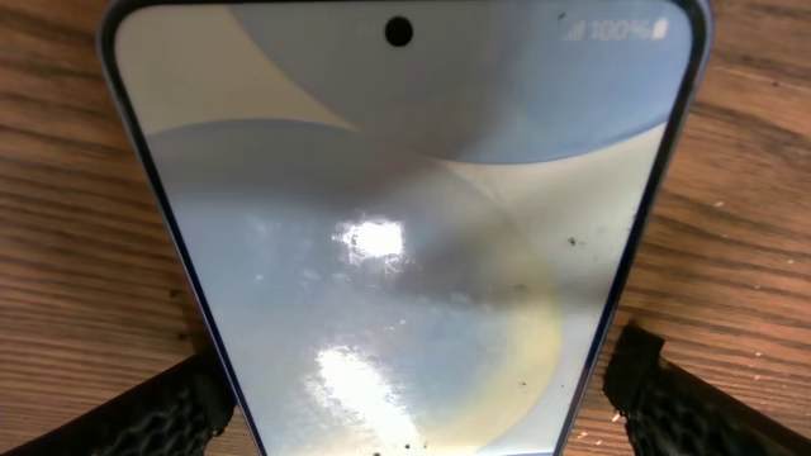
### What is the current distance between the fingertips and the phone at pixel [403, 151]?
2.3 in.

